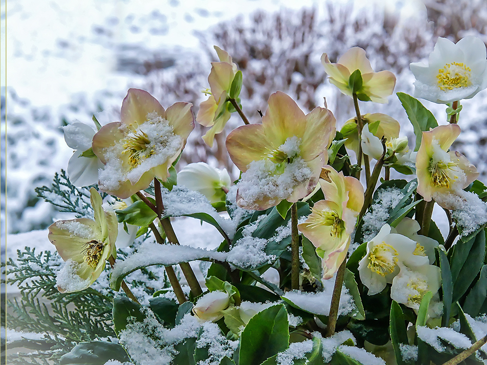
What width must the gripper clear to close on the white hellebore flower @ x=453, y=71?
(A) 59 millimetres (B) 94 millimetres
A

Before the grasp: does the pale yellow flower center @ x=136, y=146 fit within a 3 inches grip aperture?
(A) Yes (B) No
A

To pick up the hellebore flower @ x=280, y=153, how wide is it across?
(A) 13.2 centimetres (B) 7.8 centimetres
B

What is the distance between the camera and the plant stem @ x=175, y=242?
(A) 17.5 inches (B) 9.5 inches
A

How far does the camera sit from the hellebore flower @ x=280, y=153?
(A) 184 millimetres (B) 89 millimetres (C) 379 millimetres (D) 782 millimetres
C

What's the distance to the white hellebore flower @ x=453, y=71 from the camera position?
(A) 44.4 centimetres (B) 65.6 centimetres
A

